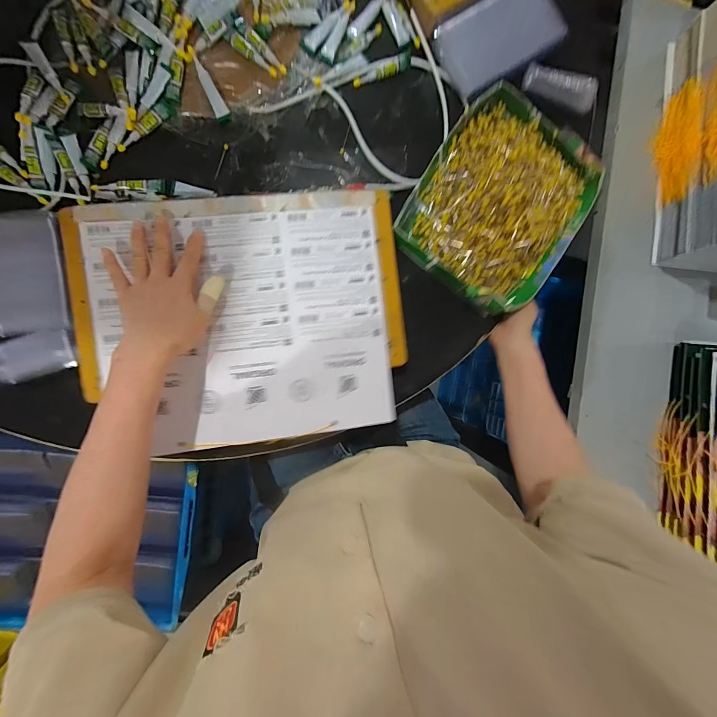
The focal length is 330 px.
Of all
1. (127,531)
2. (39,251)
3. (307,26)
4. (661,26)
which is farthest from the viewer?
(661,26)

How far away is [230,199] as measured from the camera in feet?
1.284

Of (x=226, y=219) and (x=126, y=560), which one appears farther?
(x=226, y=219)

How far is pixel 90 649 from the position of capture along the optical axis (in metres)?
0.211

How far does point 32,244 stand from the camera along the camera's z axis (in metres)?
0.364

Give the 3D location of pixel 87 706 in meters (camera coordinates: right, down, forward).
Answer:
(-0.153, 0.196, 0.188)

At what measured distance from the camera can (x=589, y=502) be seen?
270mm

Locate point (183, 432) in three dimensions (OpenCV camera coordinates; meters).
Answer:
(-0.201, 0.084, 0.382)

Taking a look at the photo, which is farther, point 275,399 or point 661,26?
point 661,26

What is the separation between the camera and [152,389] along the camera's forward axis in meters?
0.314

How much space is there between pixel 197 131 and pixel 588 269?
566mm

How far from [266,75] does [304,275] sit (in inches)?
10.18

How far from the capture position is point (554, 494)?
0.964 ft

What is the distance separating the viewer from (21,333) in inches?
14.90

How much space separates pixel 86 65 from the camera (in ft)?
1.258

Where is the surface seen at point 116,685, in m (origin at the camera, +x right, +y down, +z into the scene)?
(-0.144, 0.195, 0.199)

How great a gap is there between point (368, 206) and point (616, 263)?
15.17 inches

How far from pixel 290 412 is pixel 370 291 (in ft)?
0.577

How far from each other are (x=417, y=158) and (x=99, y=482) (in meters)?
0.509

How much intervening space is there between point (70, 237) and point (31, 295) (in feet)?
0.264

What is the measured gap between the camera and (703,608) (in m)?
0.162

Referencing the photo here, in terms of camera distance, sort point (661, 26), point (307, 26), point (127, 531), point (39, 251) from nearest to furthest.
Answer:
point (127, 531) < point (39, 251) < point (307, 26) < point (661, 26)

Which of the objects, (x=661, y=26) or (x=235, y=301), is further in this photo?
(x=661, y=26)
